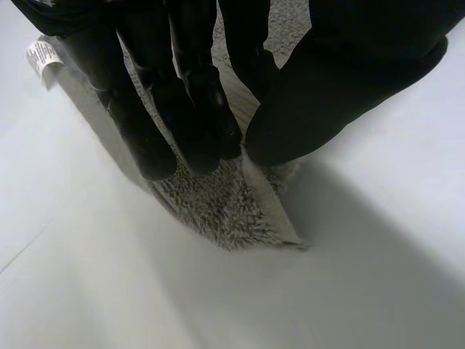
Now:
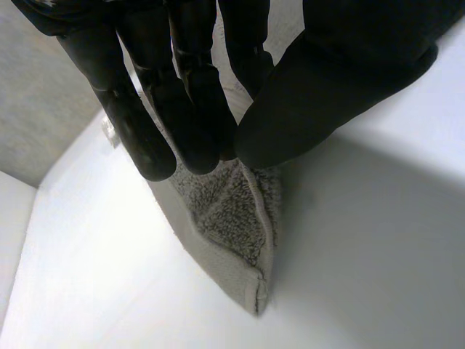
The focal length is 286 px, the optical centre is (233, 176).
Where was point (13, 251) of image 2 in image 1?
out of view
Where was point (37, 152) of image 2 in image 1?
out of view
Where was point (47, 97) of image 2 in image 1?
out of view
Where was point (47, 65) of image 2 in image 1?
out of view
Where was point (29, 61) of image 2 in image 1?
out of view
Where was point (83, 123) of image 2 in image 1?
out of view
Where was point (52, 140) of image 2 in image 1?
out of view
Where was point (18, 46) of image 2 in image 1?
out of view
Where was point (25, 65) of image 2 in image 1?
out of view
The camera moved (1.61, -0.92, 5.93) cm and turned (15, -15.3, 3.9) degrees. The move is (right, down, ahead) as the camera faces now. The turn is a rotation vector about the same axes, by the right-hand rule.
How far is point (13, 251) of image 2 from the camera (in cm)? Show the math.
Same point in image 1: out of view, so can't triangulate
Estimated depth ≈ 40.9 cm
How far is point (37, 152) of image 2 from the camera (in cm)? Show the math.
Same point in image 1: out of view, so can't triangulate
Estimated depth ≈ 58.7 cm
